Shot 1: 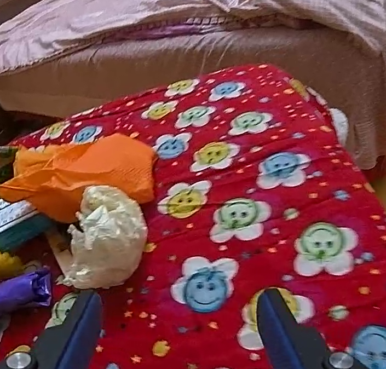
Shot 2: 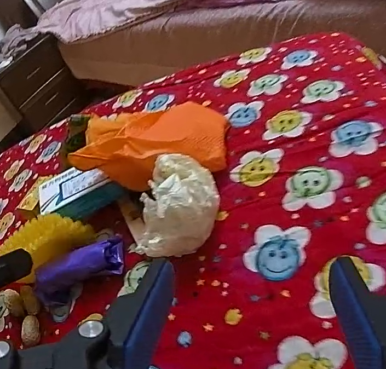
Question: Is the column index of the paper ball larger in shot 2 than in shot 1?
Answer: yes

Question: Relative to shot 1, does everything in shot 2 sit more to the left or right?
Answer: right

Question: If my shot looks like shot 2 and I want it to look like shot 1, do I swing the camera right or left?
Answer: right

